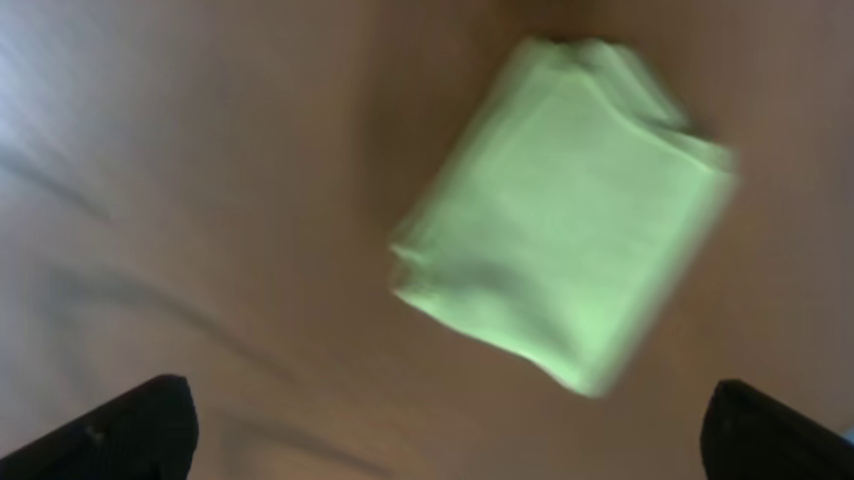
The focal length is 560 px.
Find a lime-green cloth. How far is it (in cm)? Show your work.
Pixel: (547, 240)
Opposite edges: (486, 341), (647, 74)
Apparent size = sqrt((647 - 486)**2 + (341 - 74)**2) = 312 px
Physical size ~ 17.6 cm
Distance from the camera = focal length * physical size / apparent size = 560 * 17.6 / 312 = 31.6 cm
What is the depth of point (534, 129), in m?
0.294
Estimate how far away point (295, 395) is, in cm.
29.7
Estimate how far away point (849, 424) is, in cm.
55.4
